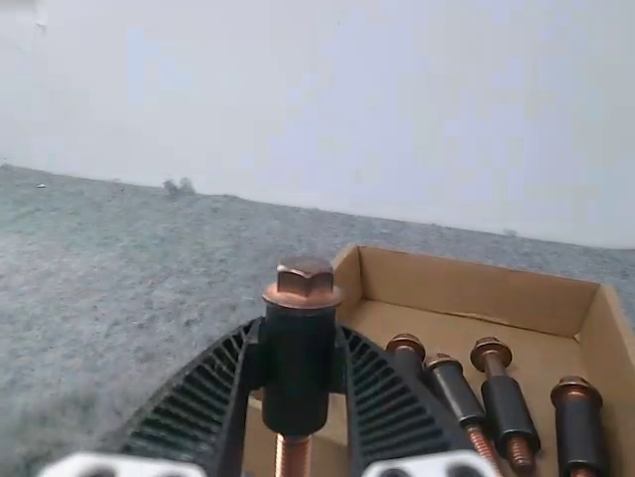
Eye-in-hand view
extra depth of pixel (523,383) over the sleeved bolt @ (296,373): 115 mm.
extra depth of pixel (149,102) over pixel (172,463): 419 mm.
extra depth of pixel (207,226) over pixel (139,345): 155 mm.
